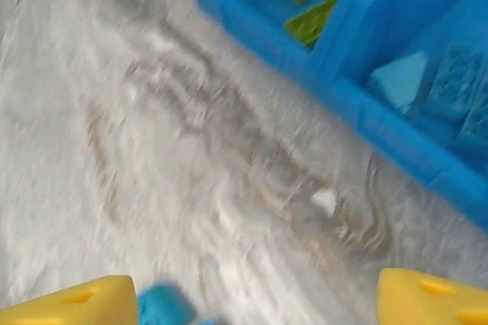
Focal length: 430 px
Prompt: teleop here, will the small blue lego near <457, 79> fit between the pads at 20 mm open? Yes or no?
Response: No

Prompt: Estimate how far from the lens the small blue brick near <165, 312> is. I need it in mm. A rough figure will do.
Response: 278 mm

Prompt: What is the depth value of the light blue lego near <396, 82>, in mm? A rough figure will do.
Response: 339 mm

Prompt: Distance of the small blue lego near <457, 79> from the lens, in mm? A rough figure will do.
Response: 353 mm

